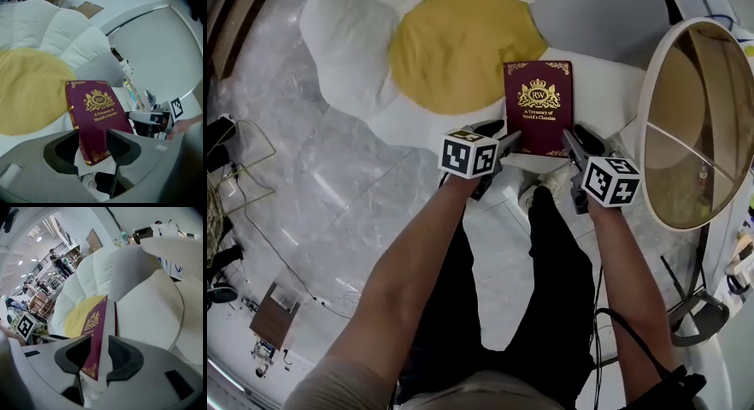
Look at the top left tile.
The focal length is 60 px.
Q1. How far does the camera sit from the book @ column 96, row 115?
A1. approximately 5.6 inches

Q2. The point at column 99, row 141 — depth?
A2. approximately 4.9 inches

Q3. Which sits further from the lens, the point at column 134, row 50 or the point at column 88, row 54?
A3. the point at column 134, row 50

Q4. Which is further off, the point at column 57, row 123 or the point at column 139, row 101?
A4. the point at column 139, row 101

Q5. what depth is the point at column 81, row 112 at
A5. approximately 5.2 inches

Q6. What's the depth of the point at column 117, row 52 in this frame?
A6. approximately 31.8 inches

Q7. how far the point at column 139, row 101 from the book @ column 96, row 115
A7. approximately 10.0 inches

